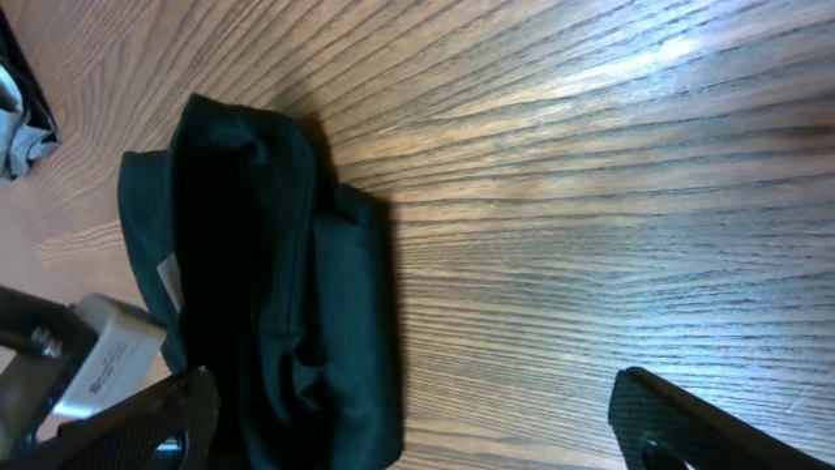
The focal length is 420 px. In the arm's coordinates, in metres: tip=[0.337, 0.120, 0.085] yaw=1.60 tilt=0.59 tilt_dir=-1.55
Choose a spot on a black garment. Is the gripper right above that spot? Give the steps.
Black garment: at (270, 234)
Spot straight below the gripper: (549, 239)
Offset right in the image ≈ -0.139 m
Offset up in the image ≈ -0.023 m
Image right, in the arm's axes = (cos(yaw), sin(yaw)) = (cos(1.60), sin(1.60)) = (-0.029, 1.000)
Image up, in the arm's axes = (-sin(yaw), cos(yaw)) = (-1.000, -0.029)
Move = offset right × image right + offset up × image up = -0.139 × (-0.029, 1.000) + (-0.023) × (-1.000, -0.029) = (0.027, -0.138) m
Goal = tip + move = (0.337, 0.120) + (0.027, -0.138) = (0.364, -0.018) m
Distance to move = √(0.027² + (-0.138)²) = 0.141 m
Lined up (within 0.02 m)? 0.141 ≥ 0.02, so no
